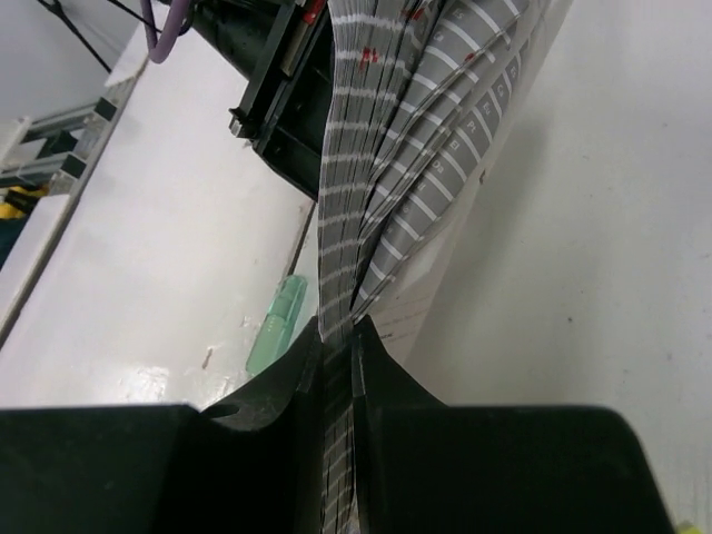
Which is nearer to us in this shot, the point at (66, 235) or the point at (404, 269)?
The point at (404, 269).
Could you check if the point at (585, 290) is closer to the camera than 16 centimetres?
No.
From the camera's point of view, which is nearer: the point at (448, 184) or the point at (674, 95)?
The point at (448, 184), I think.
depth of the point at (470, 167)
It's 14.6 centimetres away.
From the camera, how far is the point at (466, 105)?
It's roughly 14.2 centimetres from the lens.
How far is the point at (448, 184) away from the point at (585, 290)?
About 14.6 centimetres apart.
